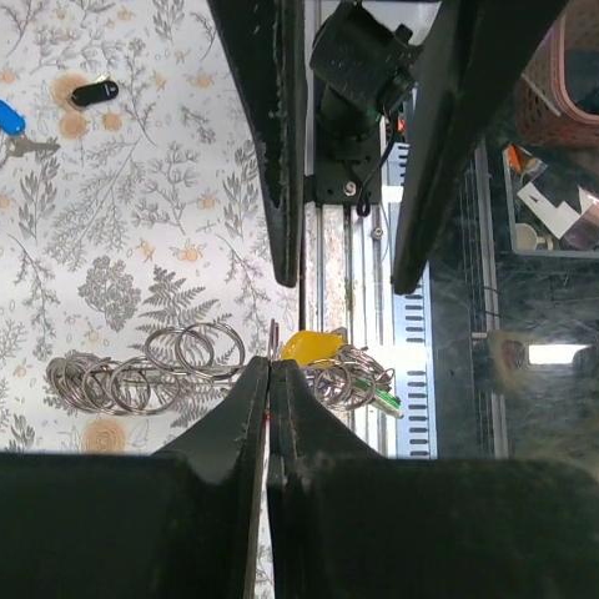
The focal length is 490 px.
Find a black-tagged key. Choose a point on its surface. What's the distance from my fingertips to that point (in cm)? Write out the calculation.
Where the fingertips would meet: pixel (266, 366), depth: about 14.9 cm
Black-tagged key: pixel (105, 90), depth: about 50.0 cm
Ahead = object depth - fingertip depth = 50.0 - 14.9 = 35.1 cm
Right of the fingertips: about -17.7 cm
Down from the fingertips: about -24.3 cm
Straight-line distance = sqrt(ahead^2 + right^2 + down^2) = sqrt(35.1^2 + (-17.7)^2 + (-24.3)^2) = 46.2 cm
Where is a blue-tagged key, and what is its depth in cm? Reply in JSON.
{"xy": [3, 115], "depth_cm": 48.5}
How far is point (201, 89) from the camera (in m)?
0.52
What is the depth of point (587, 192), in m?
0.54
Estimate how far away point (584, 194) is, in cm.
53.7
